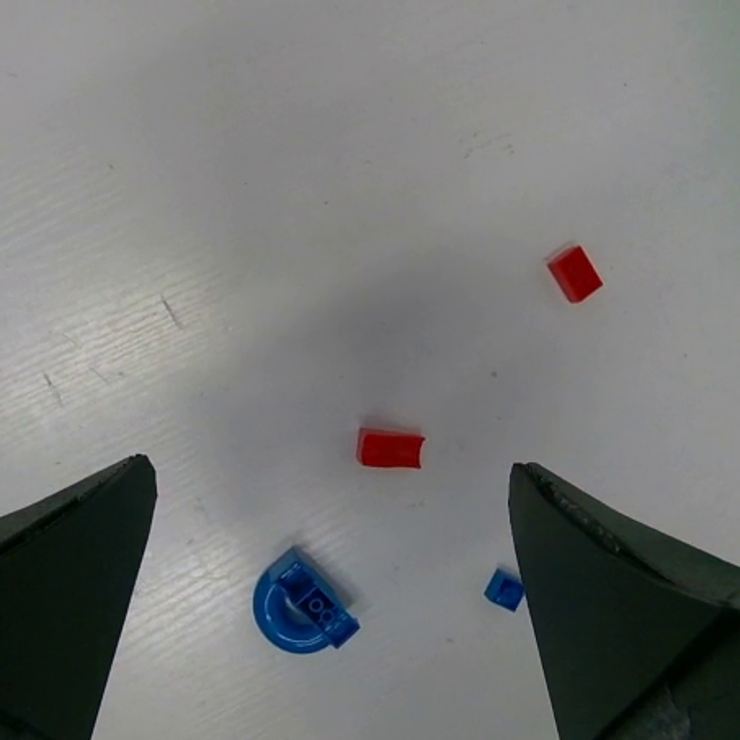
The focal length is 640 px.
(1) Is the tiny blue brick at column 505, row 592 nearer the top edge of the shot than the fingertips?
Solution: No.
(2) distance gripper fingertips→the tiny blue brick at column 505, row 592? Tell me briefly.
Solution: That's about 8.5 inches.
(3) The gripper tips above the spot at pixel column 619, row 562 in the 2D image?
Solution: Yes.
